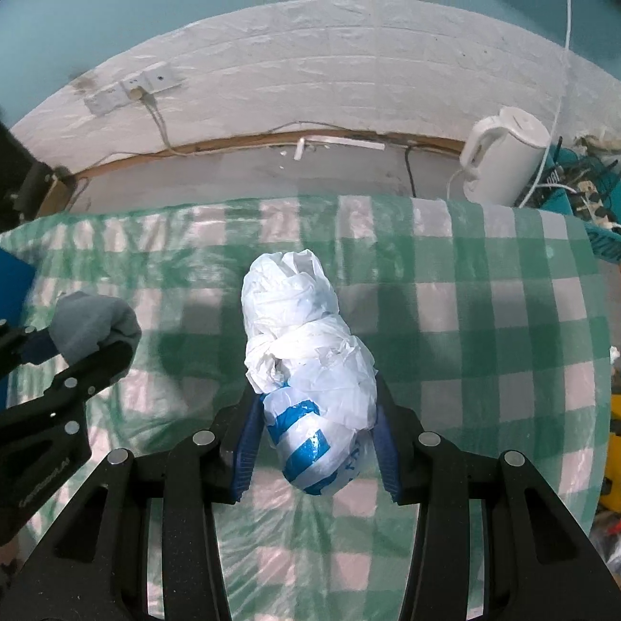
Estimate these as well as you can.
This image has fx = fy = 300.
If the image were cropped to keep only x < width / 2, would the white kettle be cut out? -> yes
Sorting detections by x ascending, would the white kettle come before or after an object sitting exactly at the image centre? -> after
